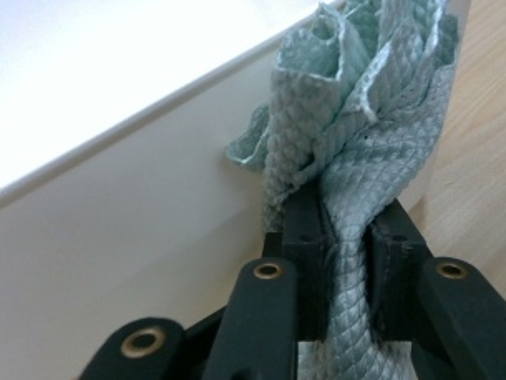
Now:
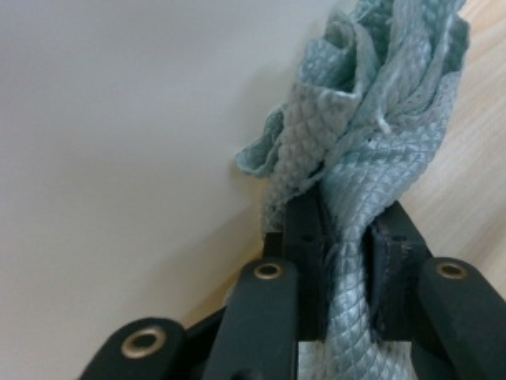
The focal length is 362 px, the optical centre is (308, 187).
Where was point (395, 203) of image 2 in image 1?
on the gripper
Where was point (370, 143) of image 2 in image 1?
moved
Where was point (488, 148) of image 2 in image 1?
[482, 215]
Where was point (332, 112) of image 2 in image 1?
moved
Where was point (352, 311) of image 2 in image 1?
moved
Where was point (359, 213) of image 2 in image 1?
moved
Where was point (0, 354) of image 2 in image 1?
hidden
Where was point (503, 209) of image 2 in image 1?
[492, 261]
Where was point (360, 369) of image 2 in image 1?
moved
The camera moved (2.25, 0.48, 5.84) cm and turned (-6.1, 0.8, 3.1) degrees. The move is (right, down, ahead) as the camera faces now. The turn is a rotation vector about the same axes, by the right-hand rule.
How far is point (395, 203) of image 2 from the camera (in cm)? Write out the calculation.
Match in image 1: it moves with the camera, so can't triangulate
Depth ≈ 9.3 cm
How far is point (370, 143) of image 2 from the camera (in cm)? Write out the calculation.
Match in image 1: it moved, so can't triangulate
Depth ≈ 8.9 cm
